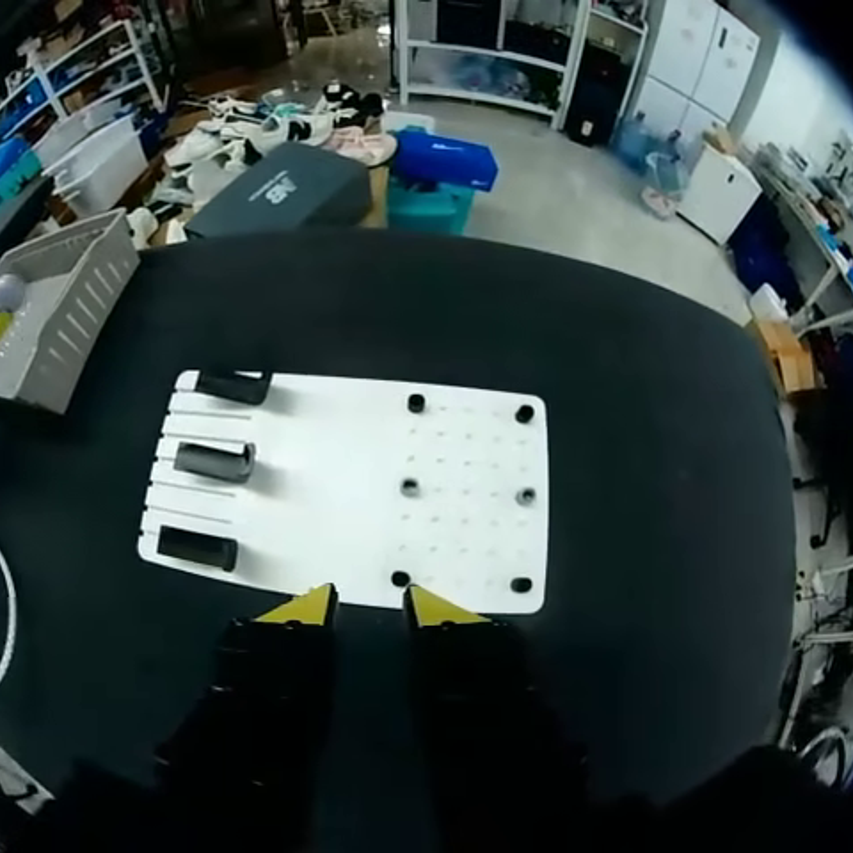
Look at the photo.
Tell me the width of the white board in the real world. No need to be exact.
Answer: 158 mm
